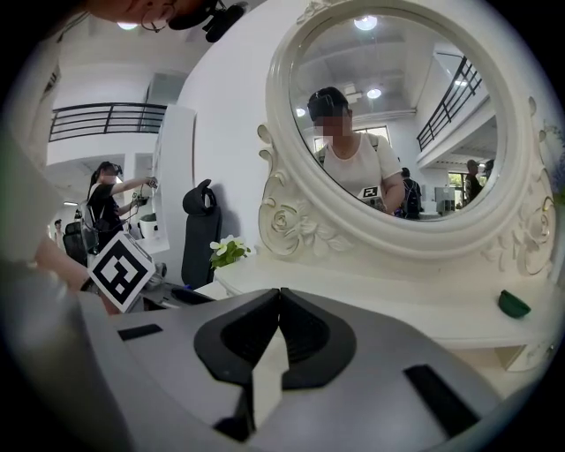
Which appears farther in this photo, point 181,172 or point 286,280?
point 181,172

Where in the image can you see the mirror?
[441,80]

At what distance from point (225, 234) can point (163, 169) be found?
768mm

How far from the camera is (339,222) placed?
20.7 cm

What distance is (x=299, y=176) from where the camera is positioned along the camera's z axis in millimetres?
237

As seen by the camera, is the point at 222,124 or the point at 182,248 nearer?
the point at 222,124

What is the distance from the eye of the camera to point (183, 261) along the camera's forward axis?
0.736 meters

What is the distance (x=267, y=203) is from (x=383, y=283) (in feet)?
0.921

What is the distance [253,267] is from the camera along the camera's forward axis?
0.294 meters

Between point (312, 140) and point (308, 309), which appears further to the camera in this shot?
point (312, 140)

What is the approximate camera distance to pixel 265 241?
0.326 meters

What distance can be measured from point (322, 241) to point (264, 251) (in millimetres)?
160

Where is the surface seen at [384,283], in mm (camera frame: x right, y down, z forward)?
(167, 100, 175)

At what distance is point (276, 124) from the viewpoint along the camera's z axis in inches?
9.69

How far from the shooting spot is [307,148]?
23.3 cm

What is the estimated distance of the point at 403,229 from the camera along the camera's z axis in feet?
0.486

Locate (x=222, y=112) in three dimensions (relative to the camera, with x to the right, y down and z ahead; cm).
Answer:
(-33.7, -62.6, 58.9)

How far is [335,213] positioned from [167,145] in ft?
4.258
